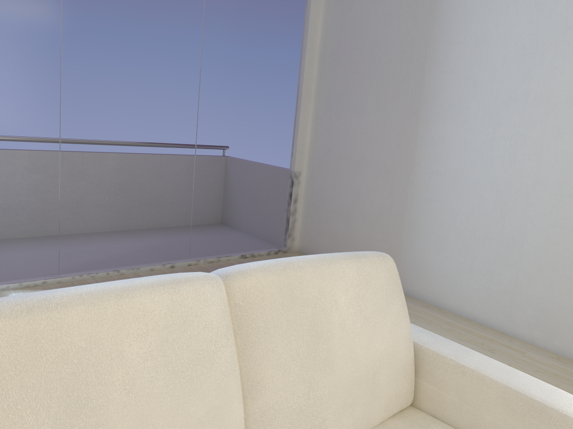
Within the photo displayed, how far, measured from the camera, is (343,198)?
4239mm

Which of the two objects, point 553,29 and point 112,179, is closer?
point 553,29

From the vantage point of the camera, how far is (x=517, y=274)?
3.14 m

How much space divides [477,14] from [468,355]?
256 cm

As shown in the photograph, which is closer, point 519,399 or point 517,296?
point 519,399

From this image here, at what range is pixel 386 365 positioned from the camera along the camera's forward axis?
4.74 ft

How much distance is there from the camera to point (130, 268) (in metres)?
3.68

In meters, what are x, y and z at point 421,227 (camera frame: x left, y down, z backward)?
(-1.00, 0.09, -3.66)

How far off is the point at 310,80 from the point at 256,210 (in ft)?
4.13

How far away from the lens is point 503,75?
10.3 ft

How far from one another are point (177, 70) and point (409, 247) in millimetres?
2161

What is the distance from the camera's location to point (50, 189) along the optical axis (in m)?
3.22

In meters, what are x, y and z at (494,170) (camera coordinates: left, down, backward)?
(-1.35, -0.29, -3.22)

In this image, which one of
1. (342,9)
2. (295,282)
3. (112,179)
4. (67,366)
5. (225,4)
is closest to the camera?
(67,366)

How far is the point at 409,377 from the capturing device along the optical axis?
152 cm

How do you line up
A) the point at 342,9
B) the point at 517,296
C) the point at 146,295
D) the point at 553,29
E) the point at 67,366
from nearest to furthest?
the point at 67,366 < the point at 146,295 < the point at 553,29 < the point at 517,296 < the point at 342,9

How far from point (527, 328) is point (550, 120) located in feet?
4.20

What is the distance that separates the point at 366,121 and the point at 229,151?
3.72 ft

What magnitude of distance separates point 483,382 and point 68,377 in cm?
110

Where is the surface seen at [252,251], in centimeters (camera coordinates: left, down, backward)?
(31, 33, -442)

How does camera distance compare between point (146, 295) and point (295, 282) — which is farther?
point (295, 282)

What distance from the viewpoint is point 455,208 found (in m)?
3.45

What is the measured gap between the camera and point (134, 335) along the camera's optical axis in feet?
3.24
